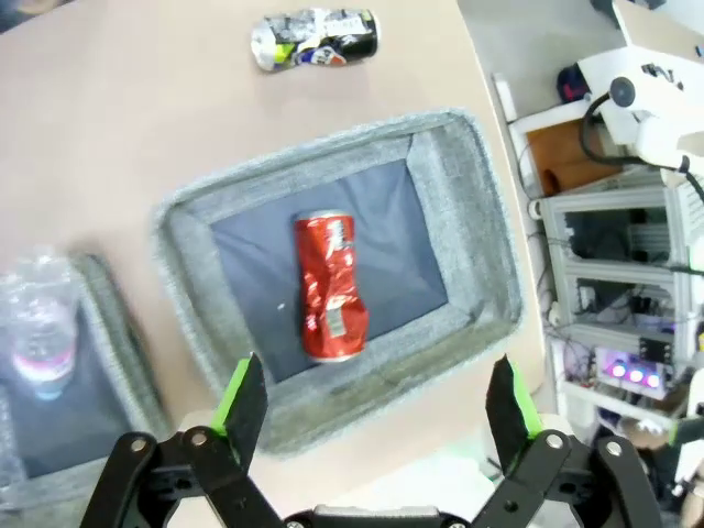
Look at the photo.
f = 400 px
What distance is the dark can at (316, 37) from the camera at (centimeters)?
31.2

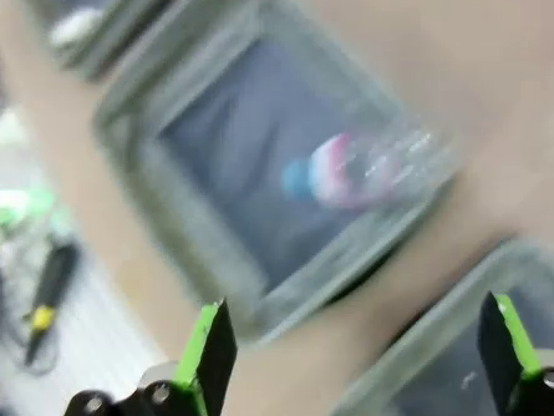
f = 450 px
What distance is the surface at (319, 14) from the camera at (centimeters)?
42.9

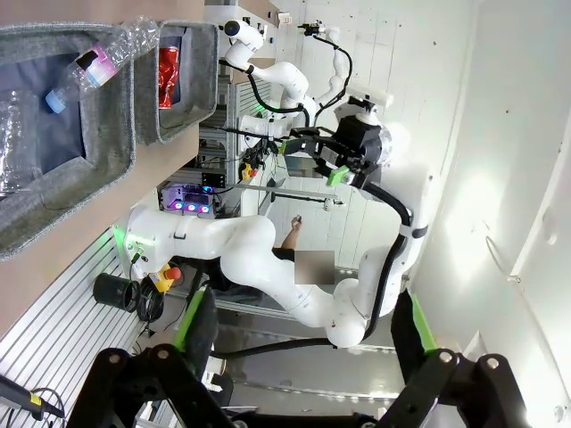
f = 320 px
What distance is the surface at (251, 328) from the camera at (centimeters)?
332.3

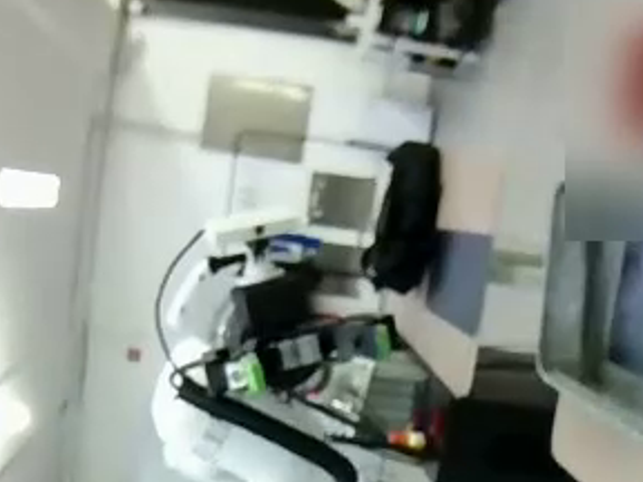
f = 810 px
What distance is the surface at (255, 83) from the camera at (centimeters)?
539.3

